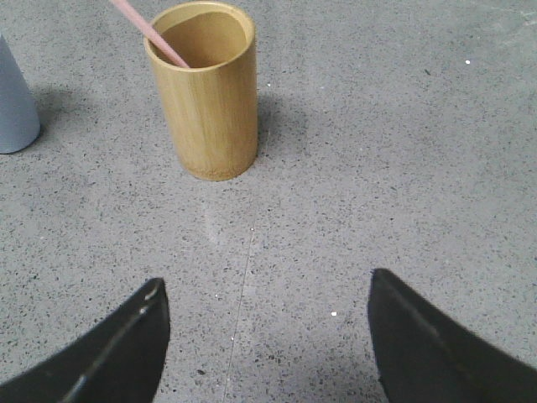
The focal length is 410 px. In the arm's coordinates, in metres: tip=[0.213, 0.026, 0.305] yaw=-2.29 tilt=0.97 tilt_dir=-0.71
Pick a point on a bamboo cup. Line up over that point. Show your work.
Bamboo cup: at (210, 98)
Spot straight below the gripper: below the image
Offset right in the image ≈ -0.045 m
Offset up in the image ≈ 0.188 m
Image right, in the arm's axes = (cos(yaw), sin(yaw)) = (cos(-2.29), sin(-2.29)) = (-0.659, -0.752)
Image up, in the arm's axes = (-sin(yaw), cos(yaw)) = (0.752, -0.659)
Move = offset right · image right + offset up · image up = -0.045 · (-0.659, -0.752) + 0.188 · (0.752, -0.659) = (0.171, -0.090) m
Target = tip + move = (0.213, 0.026) + (0.171, -0.090) = (0.384, -0.064) m
Distance to move = √(0.171² + (-0.090)²) = 0.193 m
Lined up to begin with (within 0.02 m)? 0.193 ≥ 0.02, so no
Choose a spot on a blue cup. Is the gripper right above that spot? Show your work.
Blue cup: at (19, 121)
Spot straight below the gripper: below the image
Offset right in the image ≈ -0.230 m
Offset up in the image ≈ 0.233 m
Image right, in the arm's axes = (cos(yaw), sin(yaw)) = (cos(-2.29), sin(-2.29)) = (-0.659, -0.752)
Image up, in the arm's axes = (-sin(yaw), cos(yaw)) = (0.752, -0.659)
Move = offset right · image right + offset up · image up = -0.230 · (-0.659, -0.752) + 0.233 · (0.752, -0.659) = (0.327, 0.019) m
Target = tip + move = (0.213, 0.026) + (0.327, 0.019) = (0.540, 0.045) m
Distance to move = √(0.327² + 0.019²) = 0.328 m
Lined up (within 0.02 m)? 0.328 ≥ 0.02, so no
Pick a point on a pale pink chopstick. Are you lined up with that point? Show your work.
Pale pink chopstick: at (137, 20)
Spot straight below the gripper: below the image
Offset right in the image ≈ -0.089 m
Offset up in the image ≈ 0.217 m
Image right, in the arm's axes = (cos(yaw), sin(yaw)) = (cos(-2.29), sin(-2.29)) = (-0.659, -0.752)
Image up, in the arm's axes = (-sin(yaw), cos(yaw)) = (0.752, -0.659)
Move = offset right · image right + offset up · image up = -0.089 · (-0.659, -0.752) + 0.217 · (0.752, -0.659) = (0.222, -0.076) m
Target = tip + move = (0.213, 0.026) + (0.222, -0.076) = (0.435, -0.050) m
Distance to move = √(0.222² + (-0.076)²) = 0.235 m
Lined up (within 0.02 m)? 0.235 ≥ 0.02, so no
